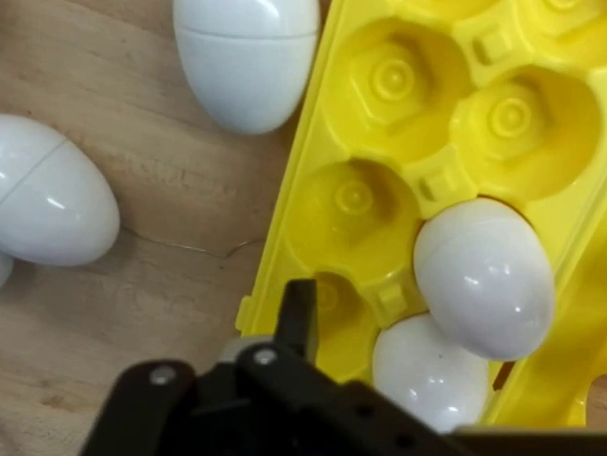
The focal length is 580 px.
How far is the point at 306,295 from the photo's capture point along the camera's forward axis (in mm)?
142

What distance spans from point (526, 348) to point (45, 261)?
17.0 cm

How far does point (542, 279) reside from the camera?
0.600 feet

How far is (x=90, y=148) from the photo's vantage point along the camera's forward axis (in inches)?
9.25

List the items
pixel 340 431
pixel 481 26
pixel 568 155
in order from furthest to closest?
1. pixel 568 155
2. pixel 481 26
3. pixel 340 431

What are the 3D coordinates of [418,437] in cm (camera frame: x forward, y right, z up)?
(8.4, 1.7, -3.1)

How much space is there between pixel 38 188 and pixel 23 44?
59 mm

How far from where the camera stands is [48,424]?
11.58 inches

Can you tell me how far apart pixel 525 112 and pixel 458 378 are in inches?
3.94

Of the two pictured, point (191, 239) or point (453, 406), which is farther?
point (191, 239)

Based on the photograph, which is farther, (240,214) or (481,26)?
(240,214)

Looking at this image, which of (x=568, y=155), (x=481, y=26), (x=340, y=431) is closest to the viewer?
(x=340, y=431)

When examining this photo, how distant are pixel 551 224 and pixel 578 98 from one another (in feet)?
0.14

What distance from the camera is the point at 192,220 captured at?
0.24 metres

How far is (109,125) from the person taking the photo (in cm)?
23.1

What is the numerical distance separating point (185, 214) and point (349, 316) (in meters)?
0.08

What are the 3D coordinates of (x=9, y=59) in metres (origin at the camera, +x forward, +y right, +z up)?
(0.225, -0.106, 0.061)

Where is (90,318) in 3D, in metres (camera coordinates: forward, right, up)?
(0.266, -0.094, -0.040)

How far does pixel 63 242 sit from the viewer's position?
21.0cm

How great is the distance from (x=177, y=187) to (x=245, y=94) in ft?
0.23

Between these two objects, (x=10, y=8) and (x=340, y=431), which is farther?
(x=10, y=8)

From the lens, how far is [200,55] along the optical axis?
0.18 m

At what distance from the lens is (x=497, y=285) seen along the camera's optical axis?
0.590ft
